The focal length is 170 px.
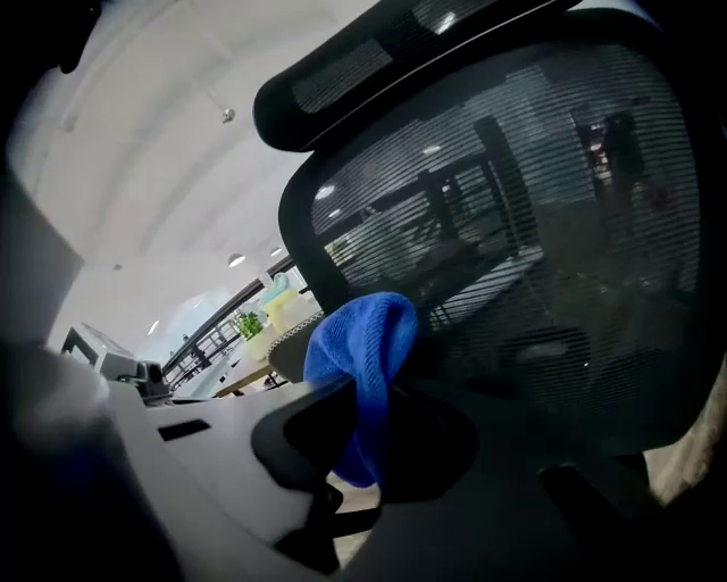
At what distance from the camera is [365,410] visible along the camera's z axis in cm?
8.6

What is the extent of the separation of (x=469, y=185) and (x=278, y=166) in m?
4.943

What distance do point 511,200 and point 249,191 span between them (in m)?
5.210

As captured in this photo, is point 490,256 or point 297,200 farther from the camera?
point 297,200

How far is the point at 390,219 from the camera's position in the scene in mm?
149

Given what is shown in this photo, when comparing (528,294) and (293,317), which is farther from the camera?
(293,317)

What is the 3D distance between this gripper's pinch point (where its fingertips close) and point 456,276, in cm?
10.6

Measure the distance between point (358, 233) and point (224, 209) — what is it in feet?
17.326

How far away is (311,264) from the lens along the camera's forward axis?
211 millimetres

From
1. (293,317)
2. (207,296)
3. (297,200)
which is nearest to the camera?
(297,200)

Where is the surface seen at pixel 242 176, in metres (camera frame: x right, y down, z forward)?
(-2.812, -2.529, 2.952)

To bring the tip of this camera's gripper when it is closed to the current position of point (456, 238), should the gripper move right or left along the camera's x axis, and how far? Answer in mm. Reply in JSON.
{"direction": "right", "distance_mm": 77}

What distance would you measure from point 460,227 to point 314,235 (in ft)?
0.521

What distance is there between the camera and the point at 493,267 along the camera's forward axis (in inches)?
4.56

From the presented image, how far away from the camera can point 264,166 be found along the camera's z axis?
10.167ft

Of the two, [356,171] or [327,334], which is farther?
[356,171]

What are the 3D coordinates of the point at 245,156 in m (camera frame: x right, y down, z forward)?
(-2.450, -2.678, 2.514)

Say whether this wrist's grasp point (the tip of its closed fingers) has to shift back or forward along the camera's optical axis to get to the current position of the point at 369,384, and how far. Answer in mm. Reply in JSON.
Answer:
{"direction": "back", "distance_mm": 20}

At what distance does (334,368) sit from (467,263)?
12.6 cm

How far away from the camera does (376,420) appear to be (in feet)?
0.275

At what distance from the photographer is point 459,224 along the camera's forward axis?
0.120 metres

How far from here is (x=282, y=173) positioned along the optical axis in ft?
12.151

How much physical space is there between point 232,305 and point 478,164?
1355 mm

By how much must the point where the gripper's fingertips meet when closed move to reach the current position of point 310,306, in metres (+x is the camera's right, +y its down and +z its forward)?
(-0.166, -0.001, 0.399)

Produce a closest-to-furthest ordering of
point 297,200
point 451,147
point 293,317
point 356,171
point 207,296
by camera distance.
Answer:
point 451,147 < point 356,171 < point 297,200 < point 293,317 < point 207,296

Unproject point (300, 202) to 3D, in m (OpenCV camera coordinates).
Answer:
(-0.085, -0.109, 0.195)

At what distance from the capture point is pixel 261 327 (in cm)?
52.1
